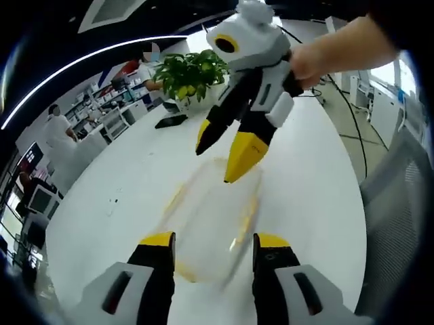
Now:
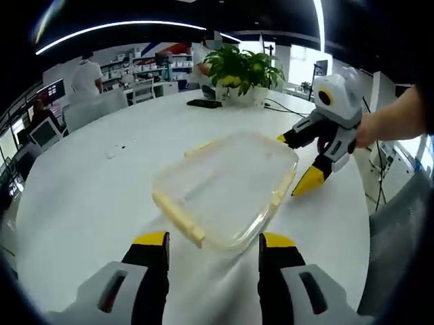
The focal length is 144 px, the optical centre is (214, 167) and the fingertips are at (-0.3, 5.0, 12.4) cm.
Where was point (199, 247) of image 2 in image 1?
[194, 282]
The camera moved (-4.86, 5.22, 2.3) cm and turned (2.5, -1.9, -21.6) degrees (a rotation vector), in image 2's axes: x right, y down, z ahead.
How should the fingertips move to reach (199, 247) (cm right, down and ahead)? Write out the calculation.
In image 1: (194, 282)
Lens distortion: too large to triangulate
Depth ~ 10.6 cm
Right of the camera ~ -1.2 cm
Down from the camera ~ 6.7 cm
From the fingertips = (right, down, depth) - fingertips = (-1.2, 6.7, 10.6) - (-0.3, 5.0, 12.4) = (-0.9, 1.7, -1.8) cm
Would the fingertips close on that exact spot? maybe
